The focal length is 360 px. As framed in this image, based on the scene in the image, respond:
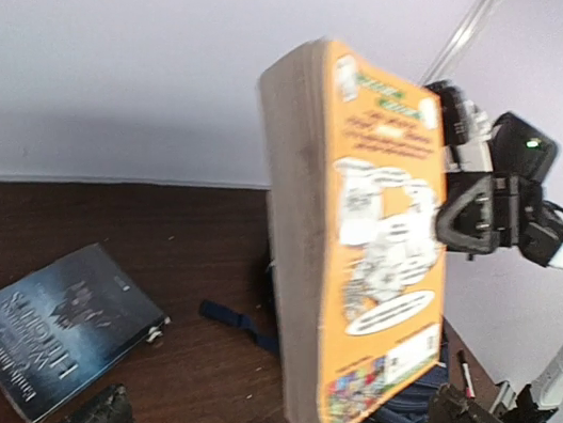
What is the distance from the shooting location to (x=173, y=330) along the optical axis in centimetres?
43.8

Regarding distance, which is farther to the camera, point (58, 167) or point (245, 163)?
point (245, 163)

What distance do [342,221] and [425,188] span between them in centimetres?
8.3

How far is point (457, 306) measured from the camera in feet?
2.786

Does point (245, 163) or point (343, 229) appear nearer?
point (343, 229)

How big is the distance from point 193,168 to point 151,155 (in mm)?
103

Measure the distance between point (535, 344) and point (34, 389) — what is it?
0.973m

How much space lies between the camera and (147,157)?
62.9 cm

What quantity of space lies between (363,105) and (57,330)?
375 mm

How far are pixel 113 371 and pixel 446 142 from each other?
0.415 meters

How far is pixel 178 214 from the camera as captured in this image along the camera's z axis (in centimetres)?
62.0

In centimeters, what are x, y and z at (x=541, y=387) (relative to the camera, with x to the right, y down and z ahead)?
(48.4, 32.0, 49.1)

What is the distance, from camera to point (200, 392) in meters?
0.389

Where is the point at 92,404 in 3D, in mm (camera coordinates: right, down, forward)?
(-48, 48, 73)

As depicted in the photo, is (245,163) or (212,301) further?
(245,163)

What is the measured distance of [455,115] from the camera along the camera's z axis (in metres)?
0.262

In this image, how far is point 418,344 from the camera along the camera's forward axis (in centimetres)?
21.4

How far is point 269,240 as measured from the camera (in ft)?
2.282

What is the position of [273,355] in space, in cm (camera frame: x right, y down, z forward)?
(-1.1, 20.6, 49.0)

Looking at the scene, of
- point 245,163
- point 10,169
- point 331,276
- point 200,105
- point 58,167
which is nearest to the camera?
point 331,276

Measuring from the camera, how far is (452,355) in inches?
28.21

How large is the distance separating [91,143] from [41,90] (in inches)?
5.31

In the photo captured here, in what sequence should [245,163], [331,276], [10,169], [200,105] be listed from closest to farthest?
[331,276], [10,169], [200,105], [245,163]
